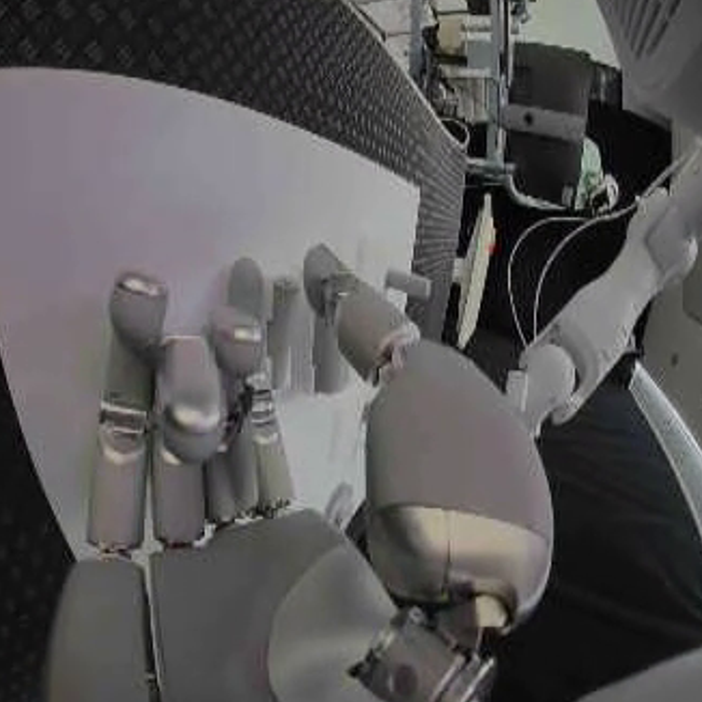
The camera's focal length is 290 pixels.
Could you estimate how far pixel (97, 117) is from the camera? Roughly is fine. I'd say 6 cm.
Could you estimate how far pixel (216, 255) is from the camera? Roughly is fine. I'd say 12 cm.
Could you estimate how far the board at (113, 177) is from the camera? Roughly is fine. I'd say 7 cm.
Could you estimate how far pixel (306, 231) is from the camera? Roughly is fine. I'd say 18 cm.
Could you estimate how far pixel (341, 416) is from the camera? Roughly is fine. I'd say 29 cm.
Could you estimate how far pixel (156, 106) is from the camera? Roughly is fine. I'd say 8 cm.
